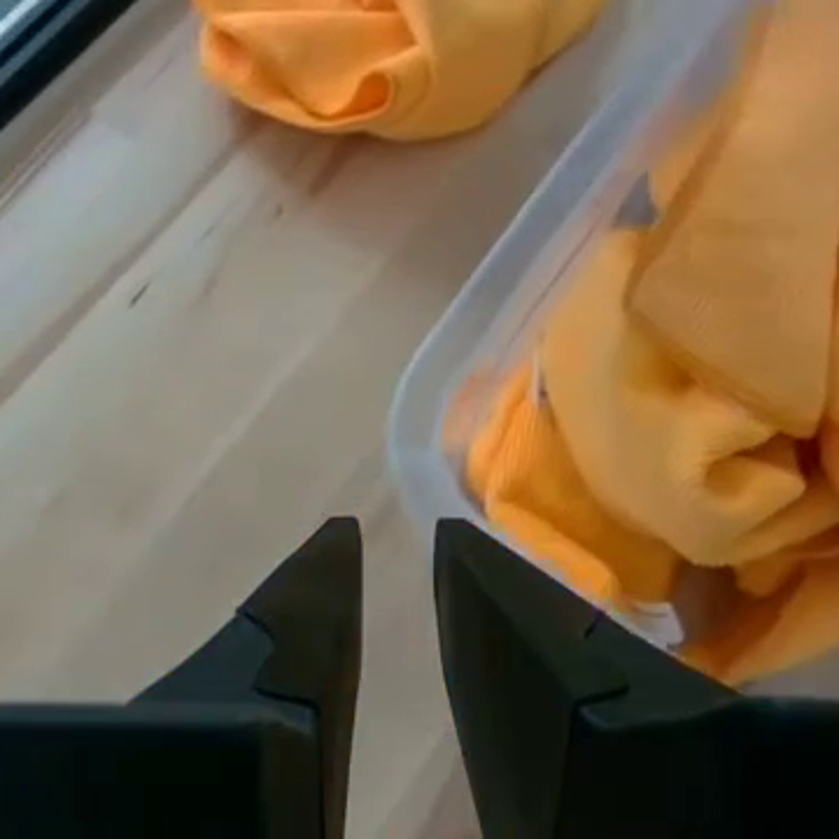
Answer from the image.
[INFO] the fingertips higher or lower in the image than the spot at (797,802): Higher.
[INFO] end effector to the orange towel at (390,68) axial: 23.5 cm.
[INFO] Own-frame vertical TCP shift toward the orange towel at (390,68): Up.
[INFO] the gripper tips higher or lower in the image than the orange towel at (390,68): Lower.
